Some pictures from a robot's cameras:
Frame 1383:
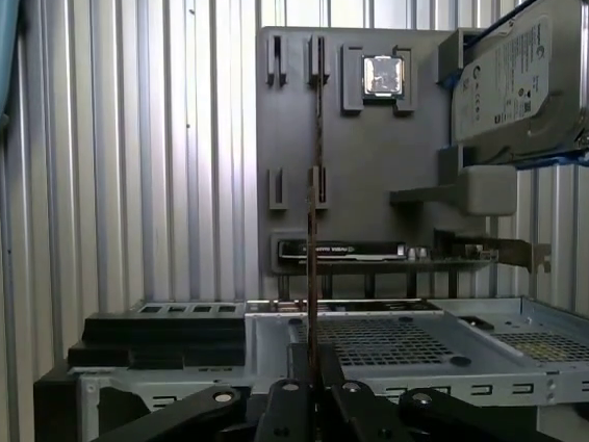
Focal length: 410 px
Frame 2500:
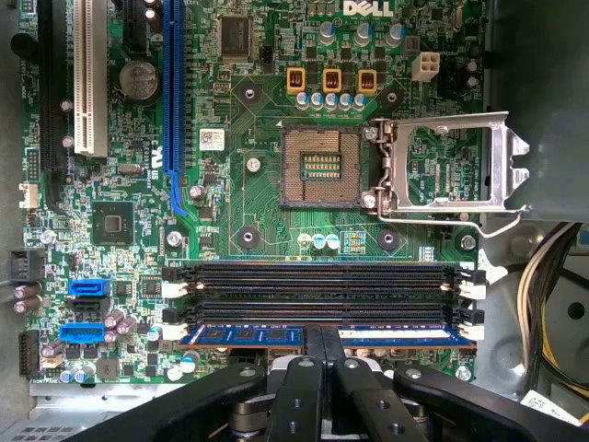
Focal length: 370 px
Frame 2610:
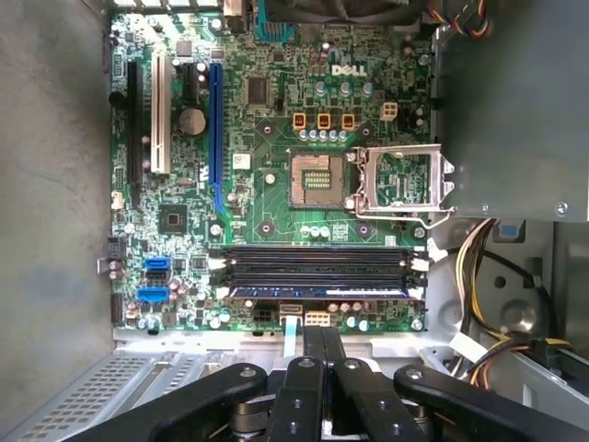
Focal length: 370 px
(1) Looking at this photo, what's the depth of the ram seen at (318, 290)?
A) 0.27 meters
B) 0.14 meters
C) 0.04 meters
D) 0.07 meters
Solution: A
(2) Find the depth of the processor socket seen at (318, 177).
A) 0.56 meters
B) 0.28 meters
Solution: B
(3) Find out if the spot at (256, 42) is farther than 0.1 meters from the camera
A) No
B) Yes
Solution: B
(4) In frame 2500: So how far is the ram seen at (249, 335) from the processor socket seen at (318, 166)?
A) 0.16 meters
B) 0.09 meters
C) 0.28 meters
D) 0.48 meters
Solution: B
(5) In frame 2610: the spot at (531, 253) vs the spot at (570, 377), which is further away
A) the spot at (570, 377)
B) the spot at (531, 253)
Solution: B
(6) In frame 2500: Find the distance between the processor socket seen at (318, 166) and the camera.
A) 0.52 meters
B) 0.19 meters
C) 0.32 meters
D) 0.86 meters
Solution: B
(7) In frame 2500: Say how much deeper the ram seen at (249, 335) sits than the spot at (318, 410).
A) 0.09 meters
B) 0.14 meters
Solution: A
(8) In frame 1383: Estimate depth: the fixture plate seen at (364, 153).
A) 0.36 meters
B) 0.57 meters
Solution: A
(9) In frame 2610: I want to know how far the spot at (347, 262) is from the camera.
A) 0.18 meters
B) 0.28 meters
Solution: B
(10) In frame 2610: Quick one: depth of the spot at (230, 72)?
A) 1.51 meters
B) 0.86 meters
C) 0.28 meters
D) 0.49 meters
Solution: C
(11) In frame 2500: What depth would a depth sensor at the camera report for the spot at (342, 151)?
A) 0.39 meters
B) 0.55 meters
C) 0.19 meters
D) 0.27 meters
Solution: C
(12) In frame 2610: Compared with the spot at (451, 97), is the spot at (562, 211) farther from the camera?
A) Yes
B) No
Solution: B
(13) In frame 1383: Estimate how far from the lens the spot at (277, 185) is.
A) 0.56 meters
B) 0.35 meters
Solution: B
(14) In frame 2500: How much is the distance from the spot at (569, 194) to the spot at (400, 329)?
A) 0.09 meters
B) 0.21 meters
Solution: A
